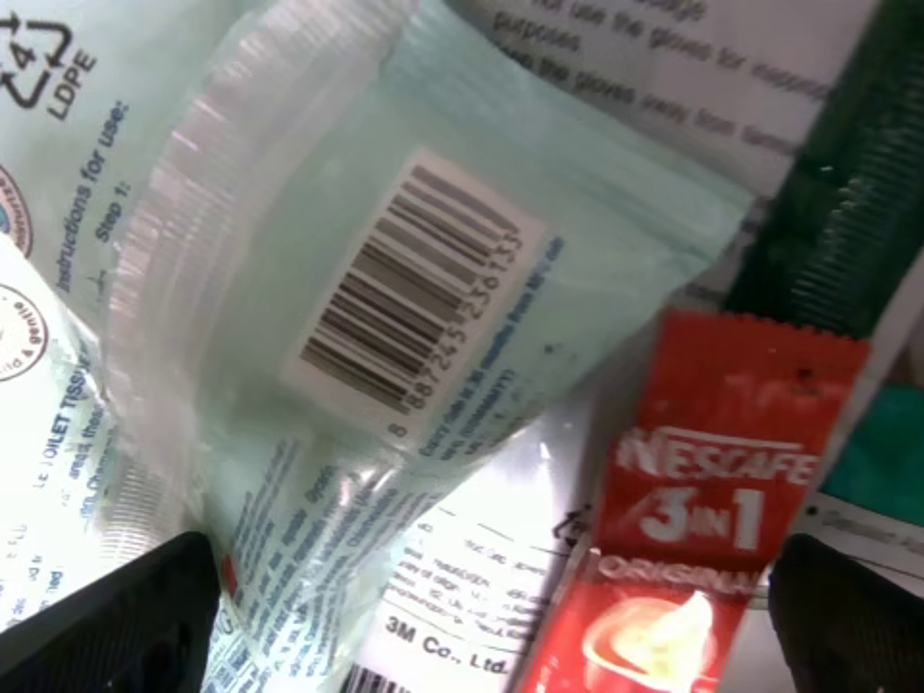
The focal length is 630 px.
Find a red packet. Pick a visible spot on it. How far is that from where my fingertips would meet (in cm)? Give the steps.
Where the fingertips would meet: at (481, 569), depth ≈ 9.5 cm
Red packet: at (717, 459), depth ≈ 8.6 cm
Ahead = object depth - fingertip depth = 8.6 - 9.5 = -0.9 cm
Right of the fingertips ≈ 3.3 cm
Down from the fingertips ≈ -1.8 cm
Straight-line distance = √(ahead² + right² + down²) = √((-0.9)² + 3.3² + (-1.8)²) = 3.9 cm
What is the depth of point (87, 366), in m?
0.093
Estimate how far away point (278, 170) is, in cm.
7.5
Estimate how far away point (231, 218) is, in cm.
7.7
